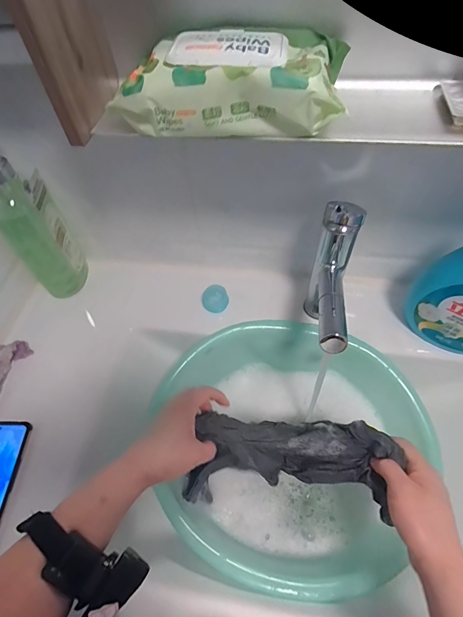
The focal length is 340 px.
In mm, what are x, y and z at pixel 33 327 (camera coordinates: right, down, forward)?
(-349, 33, 607)

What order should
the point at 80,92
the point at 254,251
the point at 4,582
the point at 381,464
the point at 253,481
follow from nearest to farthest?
the point at 4,582 < the point at 80,92 < the point at 381,464 < the point at 253,481 < the point at 254,251

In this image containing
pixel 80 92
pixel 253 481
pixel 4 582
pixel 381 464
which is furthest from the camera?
pixel 253 481

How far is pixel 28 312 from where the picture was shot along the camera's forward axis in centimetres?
60.4

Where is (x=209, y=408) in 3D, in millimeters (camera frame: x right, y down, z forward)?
(-29, 129, 443)

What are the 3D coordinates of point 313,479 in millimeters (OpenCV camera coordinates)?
(96, 199, 401)

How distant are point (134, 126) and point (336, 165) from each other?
246 mm

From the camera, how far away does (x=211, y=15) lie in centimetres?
35.2

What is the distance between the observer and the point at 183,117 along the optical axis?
283mm

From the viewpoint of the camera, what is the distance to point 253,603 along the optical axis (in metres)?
0.373

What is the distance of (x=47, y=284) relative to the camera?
1.976 ft

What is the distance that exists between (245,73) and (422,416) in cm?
47.1

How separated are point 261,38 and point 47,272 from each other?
47.7 centimetres

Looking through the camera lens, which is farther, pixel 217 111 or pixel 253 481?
pixel 253 481

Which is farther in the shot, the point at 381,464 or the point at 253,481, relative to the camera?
the point at 253,481

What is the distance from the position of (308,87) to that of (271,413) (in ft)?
1.481

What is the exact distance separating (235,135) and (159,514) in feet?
1.592

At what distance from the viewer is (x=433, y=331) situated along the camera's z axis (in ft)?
1.648

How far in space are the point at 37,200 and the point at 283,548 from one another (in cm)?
58.6

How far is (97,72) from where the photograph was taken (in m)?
0.332

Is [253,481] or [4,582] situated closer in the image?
[4,582]

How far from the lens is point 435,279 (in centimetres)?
45.6

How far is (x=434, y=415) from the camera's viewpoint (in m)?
0.584
